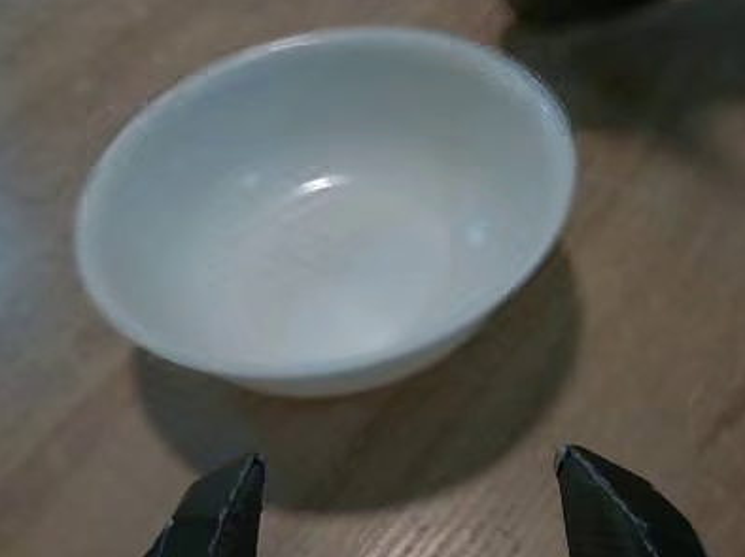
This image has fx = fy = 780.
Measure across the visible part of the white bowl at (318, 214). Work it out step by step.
Real size ≈ 14.1 cm
Opposite edges: (80, 271), (573, 155)
Apparent size = √((573 − 80)² + (271 − 155)²) = 506 px
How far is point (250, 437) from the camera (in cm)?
23.4
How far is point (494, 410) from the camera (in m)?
0.230
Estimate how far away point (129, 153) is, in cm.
25.1
